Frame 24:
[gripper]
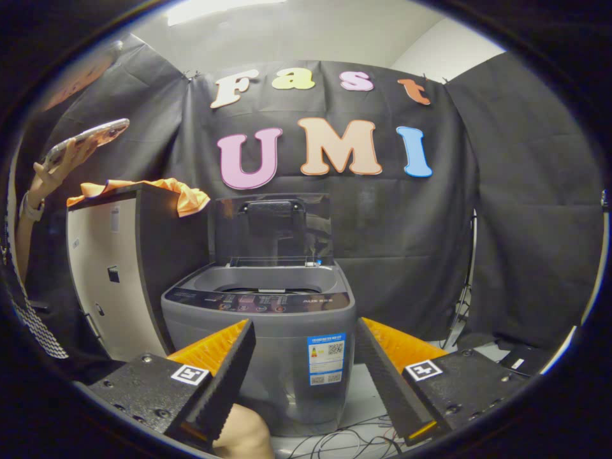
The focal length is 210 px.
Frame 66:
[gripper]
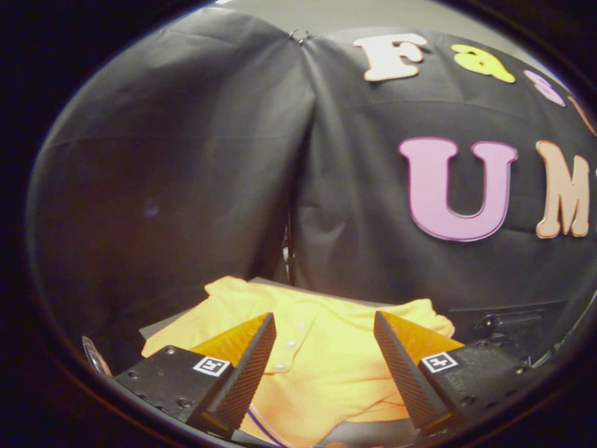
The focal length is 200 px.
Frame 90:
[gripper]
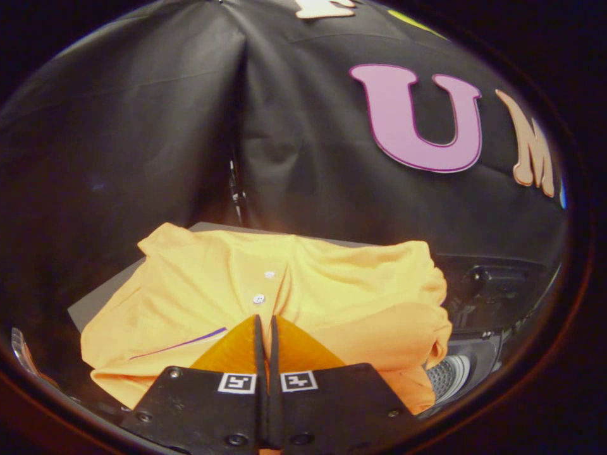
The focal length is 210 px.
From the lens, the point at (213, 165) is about 16 inches away.
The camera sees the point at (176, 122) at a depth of 12 inches.
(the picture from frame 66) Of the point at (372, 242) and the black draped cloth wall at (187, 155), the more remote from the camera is the point at (372, 242).
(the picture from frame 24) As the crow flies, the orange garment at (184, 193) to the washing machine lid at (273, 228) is 11 inches.
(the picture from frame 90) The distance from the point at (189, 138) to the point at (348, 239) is 20 inches.
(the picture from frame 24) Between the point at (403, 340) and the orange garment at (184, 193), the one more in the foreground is the point at (403, 340).
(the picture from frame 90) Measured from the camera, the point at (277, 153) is 19 inches away.
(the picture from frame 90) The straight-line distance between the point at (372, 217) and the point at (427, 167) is 8 inches.
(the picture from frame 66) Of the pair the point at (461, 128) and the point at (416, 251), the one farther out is the point at (416, 251).
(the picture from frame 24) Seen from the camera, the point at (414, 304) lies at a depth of 32 inches.
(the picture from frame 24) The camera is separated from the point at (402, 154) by 31 inches.
